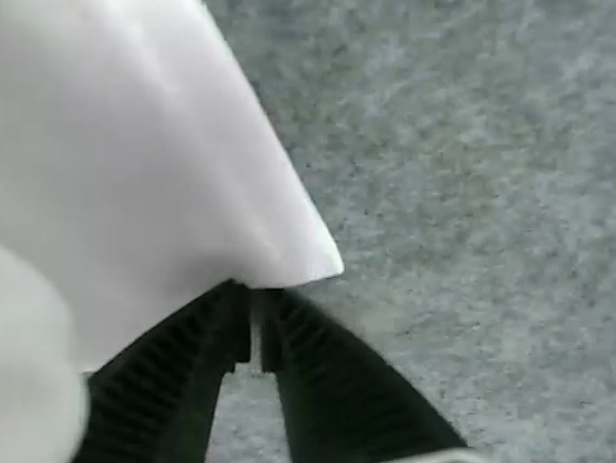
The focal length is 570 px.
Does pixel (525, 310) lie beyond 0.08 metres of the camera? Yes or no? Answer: Yes.
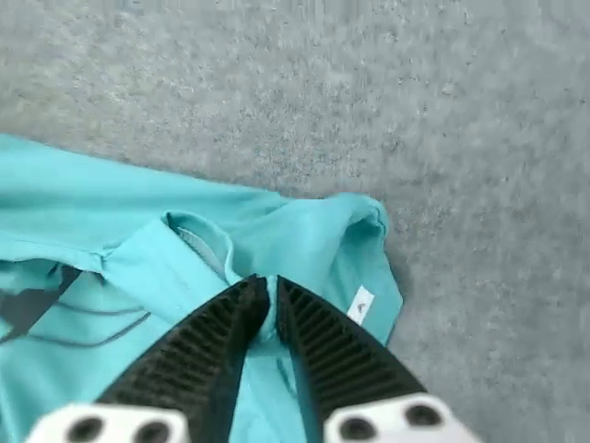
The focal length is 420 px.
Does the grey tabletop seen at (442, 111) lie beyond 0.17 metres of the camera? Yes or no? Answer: Yes.
